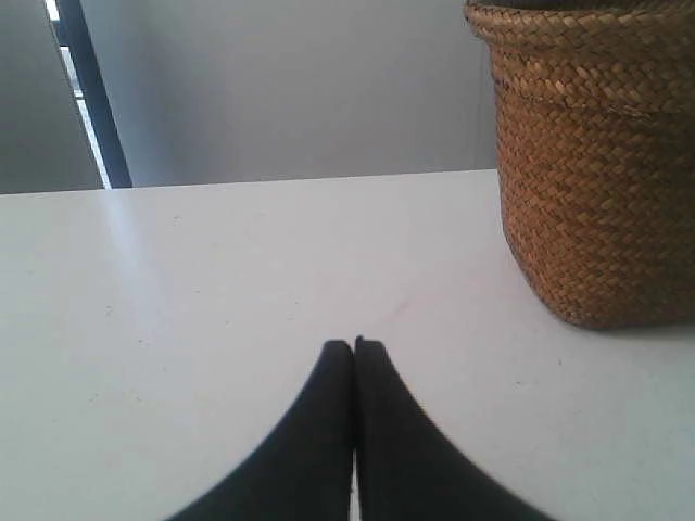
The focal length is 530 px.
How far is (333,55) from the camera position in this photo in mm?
991

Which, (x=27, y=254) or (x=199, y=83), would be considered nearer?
(x=27, y=254)

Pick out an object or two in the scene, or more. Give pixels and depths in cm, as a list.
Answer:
- straw basket (592, 163): 34.8 cm

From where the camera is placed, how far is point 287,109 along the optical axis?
103.5 cm

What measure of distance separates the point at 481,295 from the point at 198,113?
762 millimetres

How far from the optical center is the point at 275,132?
105.5cm

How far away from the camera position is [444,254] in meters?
0.533

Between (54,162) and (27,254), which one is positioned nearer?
(27,254)

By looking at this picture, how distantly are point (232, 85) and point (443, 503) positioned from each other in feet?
3.382

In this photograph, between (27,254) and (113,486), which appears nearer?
(113,486)

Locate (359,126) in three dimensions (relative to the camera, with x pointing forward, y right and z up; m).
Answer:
(1.048, 0.028, 0.216)

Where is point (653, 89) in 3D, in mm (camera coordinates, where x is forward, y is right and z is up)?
(300, 171, 82)

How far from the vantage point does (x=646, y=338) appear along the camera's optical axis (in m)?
0.406

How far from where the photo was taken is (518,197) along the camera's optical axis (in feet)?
1.398

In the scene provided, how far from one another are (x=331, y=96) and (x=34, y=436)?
802 mm

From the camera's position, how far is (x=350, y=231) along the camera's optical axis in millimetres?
590

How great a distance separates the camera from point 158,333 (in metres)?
0.440

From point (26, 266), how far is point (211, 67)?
1.877ft
